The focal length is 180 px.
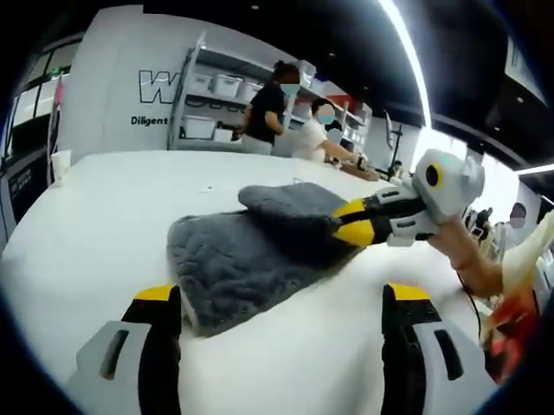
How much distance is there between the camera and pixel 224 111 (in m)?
2.411

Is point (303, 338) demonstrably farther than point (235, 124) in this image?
No

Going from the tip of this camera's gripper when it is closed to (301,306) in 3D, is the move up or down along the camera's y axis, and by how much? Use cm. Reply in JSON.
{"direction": "down", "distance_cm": 4.5}

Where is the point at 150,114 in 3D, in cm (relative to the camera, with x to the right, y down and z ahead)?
(-168.6, -120.7, 170.3)

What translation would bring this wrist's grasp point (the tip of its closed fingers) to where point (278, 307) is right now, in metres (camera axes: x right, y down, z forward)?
(0.001, 0.042, 0.029)

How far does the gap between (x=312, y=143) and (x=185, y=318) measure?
1555 mm

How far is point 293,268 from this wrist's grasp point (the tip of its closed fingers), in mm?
79

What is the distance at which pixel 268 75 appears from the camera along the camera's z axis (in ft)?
7.115

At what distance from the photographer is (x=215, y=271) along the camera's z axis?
15.9 cm

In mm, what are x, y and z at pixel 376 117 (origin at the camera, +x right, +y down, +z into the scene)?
(2961, -2798, 4613)

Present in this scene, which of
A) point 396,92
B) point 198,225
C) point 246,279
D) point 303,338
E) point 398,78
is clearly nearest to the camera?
point 303,338

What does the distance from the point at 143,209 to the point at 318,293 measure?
289 millimetres

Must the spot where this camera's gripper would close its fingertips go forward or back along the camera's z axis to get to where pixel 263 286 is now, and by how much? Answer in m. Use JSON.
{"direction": "forward", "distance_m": 0.038}

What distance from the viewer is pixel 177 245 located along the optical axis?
6.96 inches

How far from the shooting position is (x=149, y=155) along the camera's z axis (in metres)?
0.613

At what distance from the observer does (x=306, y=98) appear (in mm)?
2949

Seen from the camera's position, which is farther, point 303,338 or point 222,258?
point 222,258

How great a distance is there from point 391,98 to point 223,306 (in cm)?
520.2

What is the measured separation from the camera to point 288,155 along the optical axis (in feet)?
5.720

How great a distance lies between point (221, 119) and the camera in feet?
7.985

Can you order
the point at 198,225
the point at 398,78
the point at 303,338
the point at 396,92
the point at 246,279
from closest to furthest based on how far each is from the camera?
the point at 303,338
the point at 246,279
the point at 198,225
the point at 398,78
the point at 396,92

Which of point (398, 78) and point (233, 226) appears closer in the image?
point (233, 226)

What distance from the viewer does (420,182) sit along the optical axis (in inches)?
6.90

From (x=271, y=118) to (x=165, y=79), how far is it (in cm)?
170.1

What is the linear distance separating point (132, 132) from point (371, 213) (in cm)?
264.5

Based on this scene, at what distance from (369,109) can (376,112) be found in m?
0.385

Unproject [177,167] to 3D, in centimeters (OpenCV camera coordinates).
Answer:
(-32.9, -13.0, 51.4)
